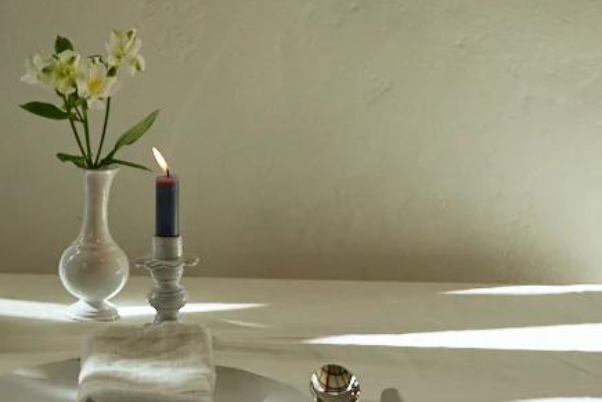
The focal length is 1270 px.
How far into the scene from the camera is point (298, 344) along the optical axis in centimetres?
153

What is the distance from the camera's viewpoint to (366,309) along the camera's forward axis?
171cm

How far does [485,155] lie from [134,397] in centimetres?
99

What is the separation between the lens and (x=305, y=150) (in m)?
1.99

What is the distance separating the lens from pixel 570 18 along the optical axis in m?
1.99

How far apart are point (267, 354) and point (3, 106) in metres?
0.70

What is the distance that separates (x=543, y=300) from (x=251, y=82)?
55cm

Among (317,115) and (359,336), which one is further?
(317,115)

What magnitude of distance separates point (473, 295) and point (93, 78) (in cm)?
63

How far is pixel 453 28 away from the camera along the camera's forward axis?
197 cm

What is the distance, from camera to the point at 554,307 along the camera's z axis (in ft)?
5.73

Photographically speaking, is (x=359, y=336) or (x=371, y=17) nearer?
(x=359, y=336)

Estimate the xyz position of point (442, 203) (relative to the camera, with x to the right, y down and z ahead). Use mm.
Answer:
(221, 3, 2020)

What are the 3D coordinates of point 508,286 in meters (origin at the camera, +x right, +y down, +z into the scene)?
(0.30, 0.12, 1.89)

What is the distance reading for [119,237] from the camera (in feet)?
6.52

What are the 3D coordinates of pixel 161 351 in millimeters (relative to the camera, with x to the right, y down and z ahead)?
(-143, 154, 1296)

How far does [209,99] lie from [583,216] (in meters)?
0.62

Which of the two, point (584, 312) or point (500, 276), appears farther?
point (500, 276)

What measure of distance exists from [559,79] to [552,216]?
0.22m

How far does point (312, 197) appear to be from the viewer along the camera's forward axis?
2005mm

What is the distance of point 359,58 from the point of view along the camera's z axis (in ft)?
6.46
